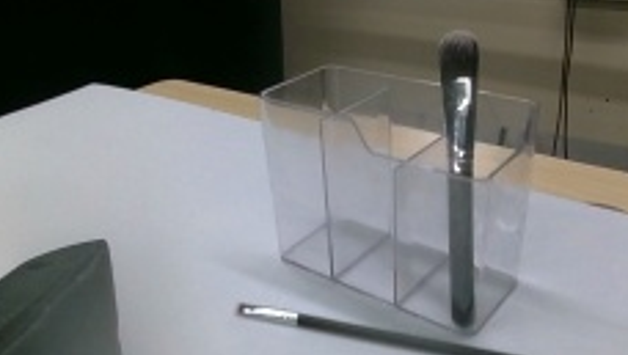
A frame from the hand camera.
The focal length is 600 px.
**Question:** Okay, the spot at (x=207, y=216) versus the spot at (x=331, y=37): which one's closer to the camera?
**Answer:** The spot at (x=207, y=216)

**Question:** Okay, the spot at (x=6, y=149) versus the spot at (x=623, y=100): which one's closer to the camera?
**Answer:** The spot at (x=6, y=149)

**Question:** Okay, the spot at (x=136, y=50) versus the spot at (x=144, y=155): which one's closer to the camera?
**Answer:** The spot at (x=144, y=155)

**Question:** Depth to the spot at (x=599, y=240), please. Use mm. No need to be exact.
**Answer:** 341 millimeters

